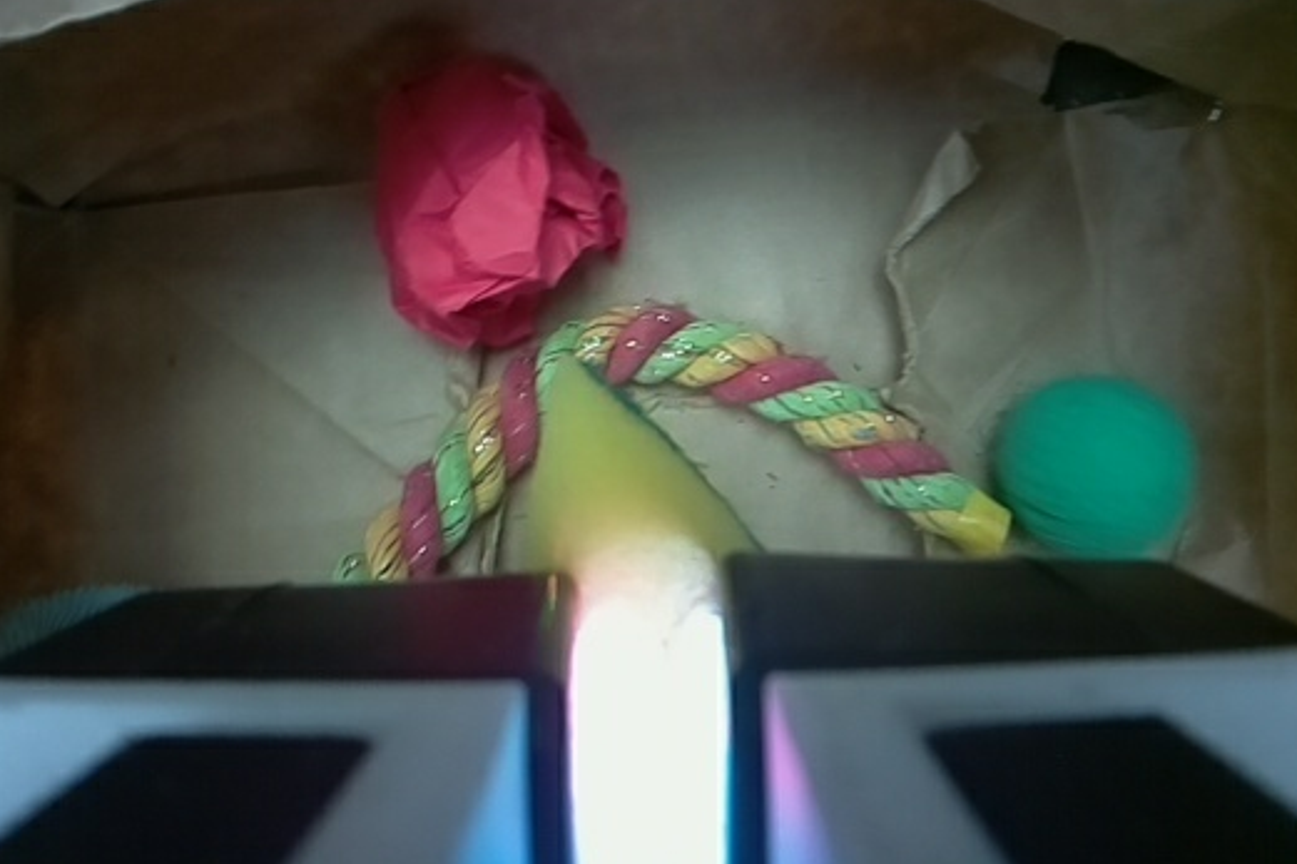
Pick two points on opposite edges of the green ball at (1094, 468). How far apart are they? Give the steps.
Actual size ≈ 4.2 cm
Edge pixels: (989, 468), (1196, 468)
Apparent size = 1196 − 989 = 207 px
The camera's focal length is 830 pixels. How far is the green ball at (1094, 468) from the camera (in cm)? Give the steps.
Depth = focal length × actual size / apparent size = 830 × 4.2 / 207 = 16.8 cm
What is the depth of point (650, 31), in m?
0.180
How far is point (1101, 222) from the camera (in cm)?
19.4
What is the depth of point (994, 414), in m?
0.197
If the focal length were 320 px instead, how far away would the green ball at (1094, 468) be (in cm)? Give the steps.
Depth = focal length × actual size / apparent size = 320 × 4.2 / 207 = 6.5 cm
